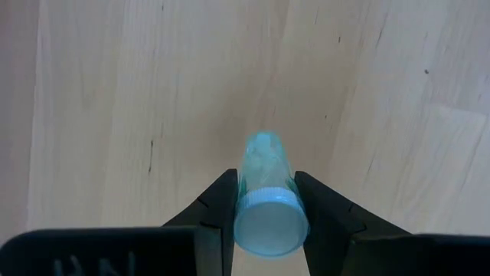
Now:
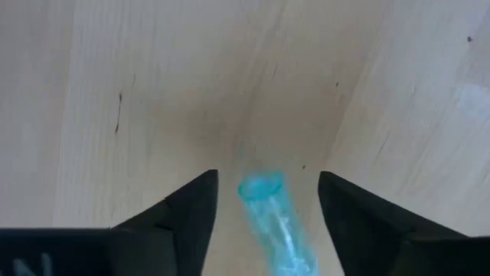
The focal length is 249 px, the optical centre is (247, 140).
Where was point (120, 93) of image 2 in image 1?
[152, 141]
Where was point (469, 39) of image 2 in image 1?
[426, 71]
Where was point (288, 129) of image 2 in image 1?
[290, 157]
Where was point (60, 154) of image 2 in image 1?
[104, 194]
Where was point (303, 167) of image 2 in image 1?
hidden
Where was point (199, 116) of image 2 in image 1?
[216, 153]
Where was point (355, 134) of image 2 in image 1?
[346, 156]
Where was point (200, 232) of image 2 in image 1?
on the gripper
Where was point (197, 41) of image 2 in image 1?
[211, 95]
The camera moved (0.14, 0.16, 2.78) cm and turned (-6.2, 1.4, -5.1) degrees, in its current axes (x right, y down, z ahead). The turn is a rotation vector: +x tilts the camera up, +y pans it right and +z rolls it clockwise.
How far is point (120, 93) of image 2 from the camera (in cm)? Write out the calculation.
Same point in image 1: (152, 141)
Lens distortion: small
Without the rotation = (152, 141) rotated by (6.2, -1.4, 5.1) degrees = (146, 105)
Parallax in x = 146 - 120 = 26 px
Pixels from centre = 146 - 247 = -101 px
Depth = (focal length · move right - pixels from centre · move ahead) / parallax = (249 · 0.14 - (-101) · 2.78) / 26 = (34.86 - (-280.78)) / 26 = 315.64 / 26 = 12.1 cm
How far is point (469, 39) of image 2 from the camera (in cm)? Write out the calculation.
Same point in image 1: (426, 71)
Lens distortion: small
Without the rotation = (426, 71) rotated by (6.2, -1.4, 5.1) degrees = (429, 59)
Parallax in x = 429 - 469 = -40 px
Pixels from centre = 429 - 247 = 182 px
Depth = (focal length · move right - pixels from centre · move ahead) / parallax = (249 · 0.14 - 182 · 2.78) / (-40) = (34.86 - 505.96) / (-40) = -471.1 / (-40) = 11.8 cm
